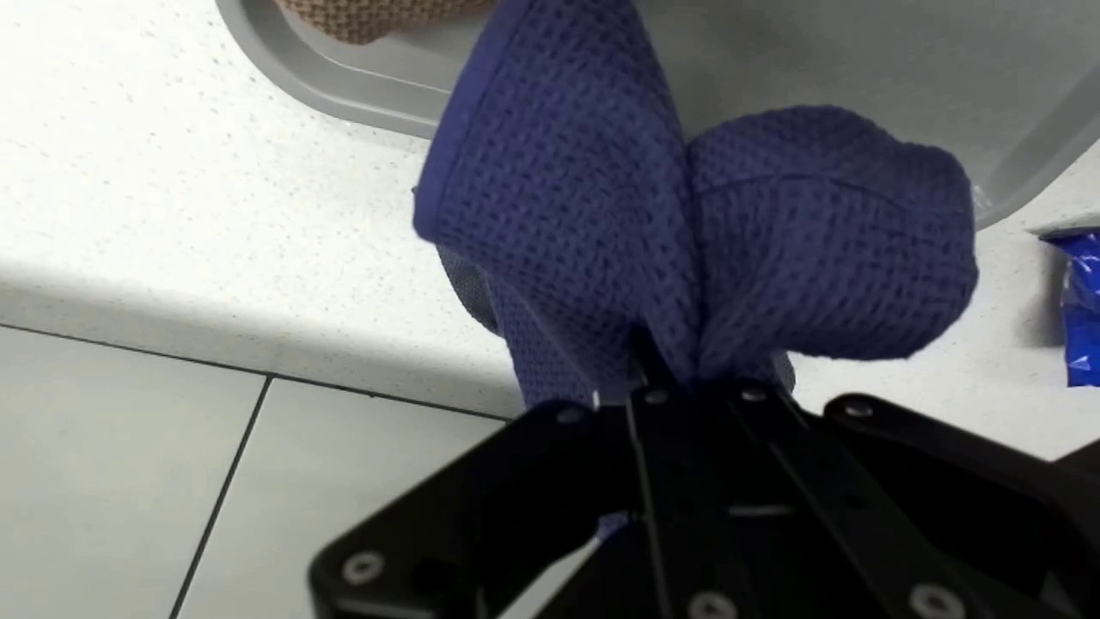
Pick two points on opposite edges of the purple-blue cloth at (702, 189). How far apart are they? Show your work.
Actual span: about 12.4 cm
Endpoints: (416, 209), (964, 172)
Span in pixels = sqrt((964 - 416)^2 + (209 - 172)^2) = 549 px
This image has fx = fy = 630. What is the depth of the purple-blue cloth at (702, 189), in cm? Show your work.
Depth = focal length * actual span / span in pixels = 630 * 12.4 / 549 = 14.2 cm
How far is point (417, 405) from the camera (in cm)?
54.2
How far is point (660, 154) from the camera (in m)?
0.139
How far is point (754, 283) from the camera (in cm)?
13.4
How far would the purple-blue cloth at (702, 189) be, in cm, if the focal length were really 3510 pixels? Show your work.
Depth = focal length * actual span / span in pixels = 3510 * 12.4 / 549 = 79.3 cm
